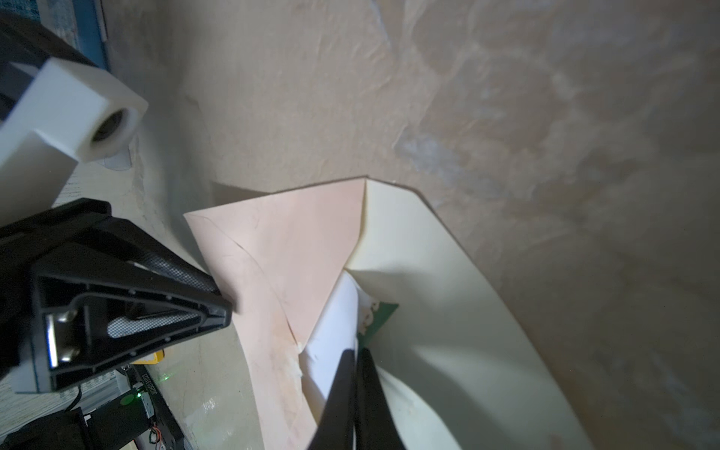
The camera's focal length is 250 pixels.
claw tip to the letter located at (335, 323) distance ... 0.019 m
